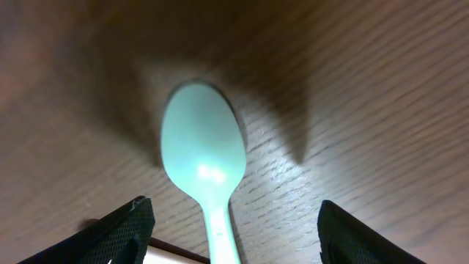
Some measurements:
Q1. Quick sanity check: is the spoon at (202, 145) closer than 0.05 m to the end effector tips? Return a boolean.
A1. True

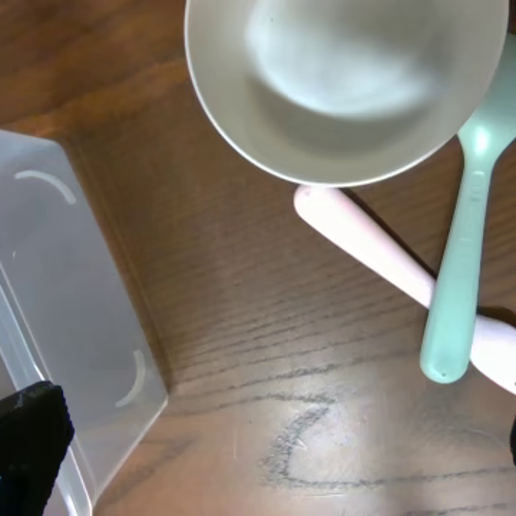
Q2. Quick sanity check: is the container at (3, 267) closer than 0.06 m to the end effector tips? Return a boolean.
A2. False

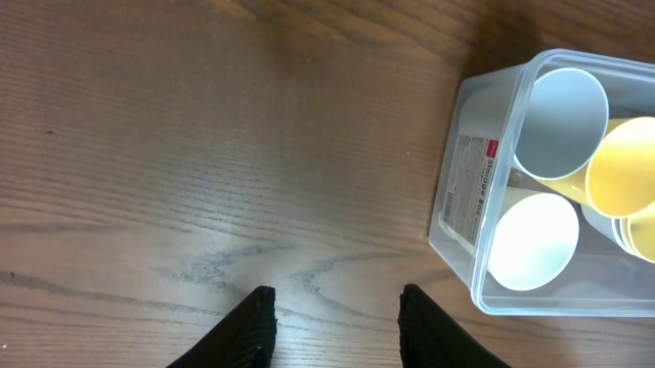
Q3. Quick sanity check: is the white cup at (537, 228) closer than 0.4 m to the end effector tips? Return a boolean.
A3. True

